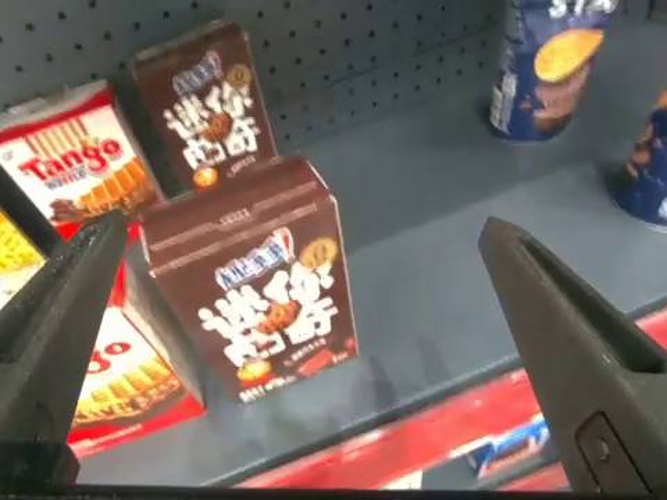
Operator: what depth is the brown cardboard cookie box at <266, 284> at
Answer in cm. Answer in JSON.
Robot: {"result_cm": 23.5}
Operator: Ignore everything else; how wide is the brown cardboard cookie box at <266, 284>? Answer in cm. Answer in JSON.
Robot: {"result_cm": 9.3}
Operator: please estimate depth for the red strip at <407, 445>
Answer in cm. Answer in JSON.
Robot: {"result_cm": 29.6}
